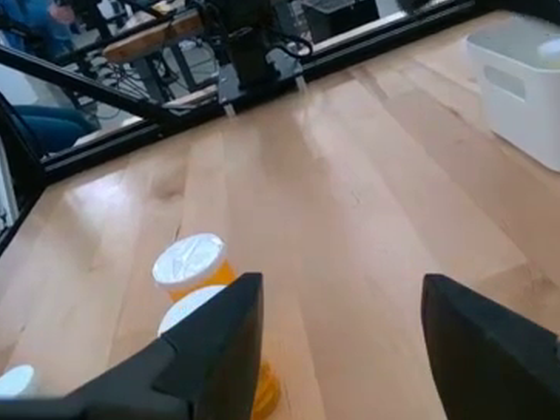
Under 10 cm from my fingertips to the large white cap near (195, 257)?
no
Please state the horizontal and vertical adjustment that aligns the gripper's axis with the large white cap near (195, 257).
left: 7.2 cm and down: 7.1 cm
